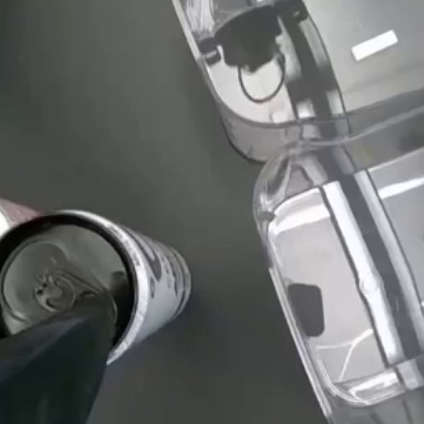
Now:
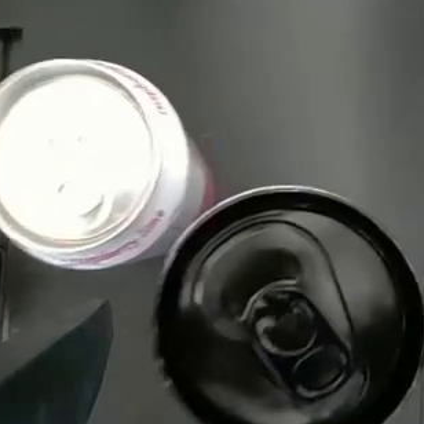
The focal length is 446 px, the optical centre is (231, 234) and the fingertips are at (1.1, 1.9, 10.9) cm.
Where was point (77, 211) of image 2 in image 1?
out of view
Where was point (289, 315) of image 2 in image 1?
[57, 287]
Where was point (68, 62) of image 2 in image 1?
out of view
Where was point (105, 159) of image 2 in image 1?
out of view
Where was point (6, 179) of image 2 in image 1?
out of view
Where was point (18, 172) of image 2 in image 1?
out of view
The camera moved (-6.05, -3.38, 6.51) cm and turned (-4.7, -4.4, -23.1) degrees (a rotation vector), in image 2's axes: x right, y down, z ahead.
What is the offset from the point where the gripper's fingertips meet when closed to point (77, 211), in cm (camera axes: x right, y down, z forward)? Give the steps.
Same point in image 1: out of view, so can't triangulate
Depth ≈ 13.4 cm
Right of the camera = (x - centre x) × depth / focal length = (77 - 231) × 13.4 / 446 = -4.6 cm
Down from the camera = (y - centre y) × depth / focal length = (211 - 234) × 13.4 / 446 = -0.7 cm
From the fingertips = (right, down, depth) - fingertips = (-4.6, -0.7, 13.4) - (1.1, 1.9, 10.9) = (-5.7, -2.6, 2.5) cm
Between the fingers? no
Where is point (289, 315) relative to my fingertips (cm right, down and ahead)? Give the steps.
Same point in image 1: (57, 287)
Lens distortion: small
Corrected for the turn = (57, 287) rotated by (4.7, 4.4, 23.1) degrees = (95, 187)
Shift in x = 95 - 289 = -194 px
Pixels from centre = 95 - 231 = -136 px
Depth = (focal length × move right - pixels from centre × move ahead) / shift = (446 × (-6.05) - (-136) × 6.51) / (-194) = (-2698.3 - (-885.36)) / (-194) = -1812.94 / (-194) = 9.3 cm
Right of the camera = (x - centre x) × depth / focal length = (289 - 231) × 9.3 / 446 = 1.2 cm
Down from the camera = (y - centre y) × depth / focal length = (315 - 234) × 9.3 / 446 = 1.7 cm
From the fingertips = (right, down, depth) - fingertips = (1.2, 1.7, 9.3) - (1.1, 1.9, 10.9) = (0.1, -0.2, -1.6) cm
Between the fingers? yes
